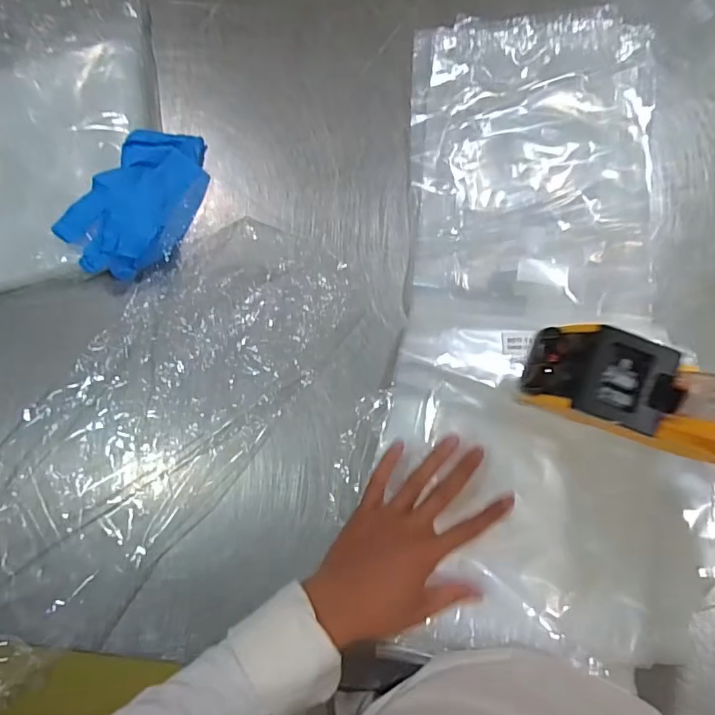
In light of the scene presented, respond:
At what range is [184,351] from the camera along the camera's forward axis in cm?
52.9

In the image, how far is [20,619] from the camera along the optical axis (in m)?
0.477

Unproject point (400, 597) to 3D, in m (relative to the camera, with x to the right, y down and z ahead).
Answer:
(0.032, 0.183, 0.388)

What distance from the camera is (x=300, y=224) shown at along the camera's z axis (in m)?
0.547

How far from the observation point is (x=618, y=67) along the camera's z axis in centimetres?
53.7

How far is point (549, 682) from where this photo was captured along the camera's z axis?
38.0 cm

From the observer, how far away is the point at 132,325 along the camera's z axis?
1.729 ft

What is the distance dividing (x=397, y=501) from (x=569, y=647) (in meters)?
0.189

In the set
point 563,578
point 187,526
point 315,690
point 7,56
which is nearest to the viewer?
point 315,690

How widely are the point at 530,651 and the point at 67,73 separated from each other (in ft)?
2.364

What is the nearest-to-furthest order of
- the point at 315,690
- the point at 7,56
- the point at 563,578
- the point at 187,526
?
the point at 315,690
the point at 563,578
the point at 187,526
the point at 7,56

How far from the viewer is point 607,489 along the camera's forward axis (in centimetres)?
43.9

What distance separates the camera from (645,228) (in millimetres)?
515

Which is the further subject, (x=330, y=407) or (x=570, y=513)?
(x=330, y=407)

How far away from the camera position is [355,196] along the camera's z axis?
1.814 feet

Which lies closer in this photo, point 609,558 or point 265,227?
point 609,558

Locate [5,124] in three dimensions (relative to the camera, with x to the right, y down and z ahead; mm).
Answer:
(-371, -244, 541)

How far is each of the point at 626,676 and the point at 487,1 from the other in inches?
26.48

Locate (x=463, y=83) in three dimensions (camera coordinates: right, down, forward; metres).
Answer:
(0.107, -0.279, 0.541)

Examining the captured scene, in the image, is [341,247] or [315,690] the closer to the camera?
[315,690]

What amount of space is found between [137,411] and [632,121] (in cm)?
57.6

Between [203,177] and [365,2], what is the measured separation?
25.6 centimetres

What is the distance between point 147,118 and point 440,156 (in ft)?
1.047
